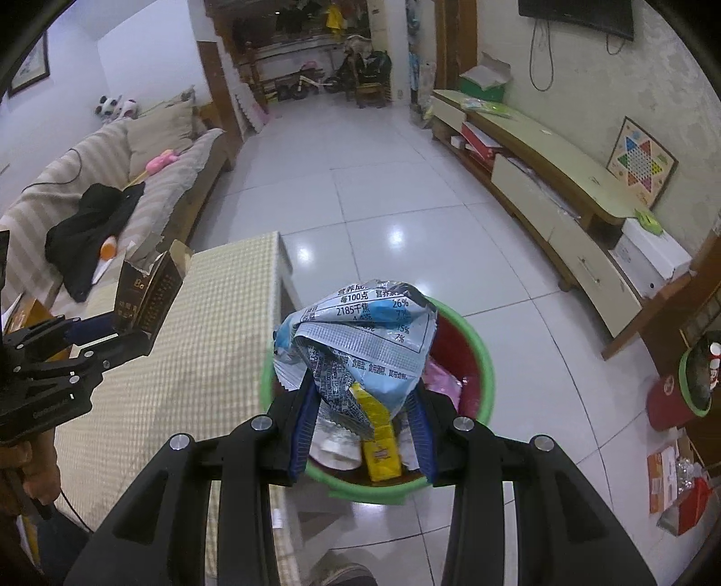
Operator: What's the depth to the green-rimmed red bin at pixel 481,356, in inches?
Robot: The depth is 10.9 inches.
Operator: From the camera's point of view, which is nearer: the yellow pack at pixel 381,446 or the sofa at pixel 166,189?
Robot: The yellow pack is the nearer one.
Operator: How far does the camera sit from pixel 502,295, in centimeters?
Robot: Pixel 502,295 sits about 91.0 centimeters away.
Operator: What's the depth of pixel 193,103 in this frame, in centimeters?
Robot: About 121.8 centimeters from the camera.
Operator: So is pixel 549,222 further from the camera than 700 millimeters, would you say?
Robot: yes
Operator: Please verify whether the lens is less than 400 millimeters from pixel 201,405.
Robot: yes
